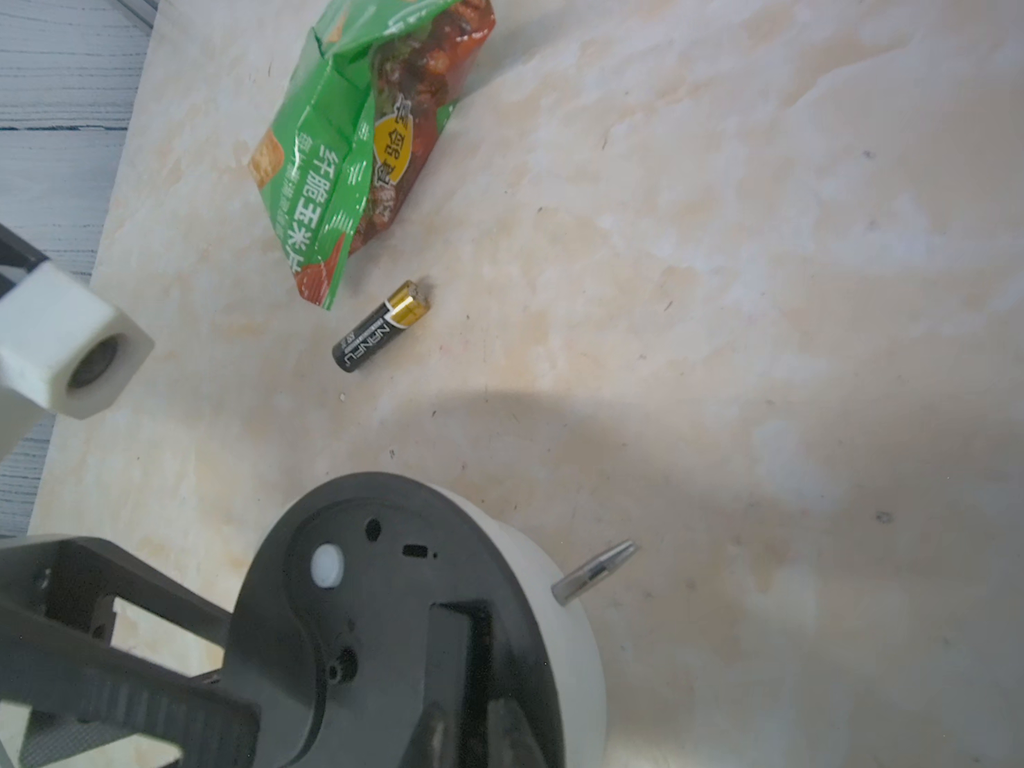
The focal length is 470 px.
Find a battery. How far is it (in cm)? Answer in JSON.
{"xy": [380, 328], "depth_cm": 19.8}
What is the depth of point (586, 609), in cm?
13.9
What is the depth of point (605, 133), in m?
0.162
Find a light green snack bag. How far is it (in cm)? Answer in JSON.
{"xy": [365, 144], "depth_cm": 17.2}
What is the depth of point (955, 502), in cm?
10.0
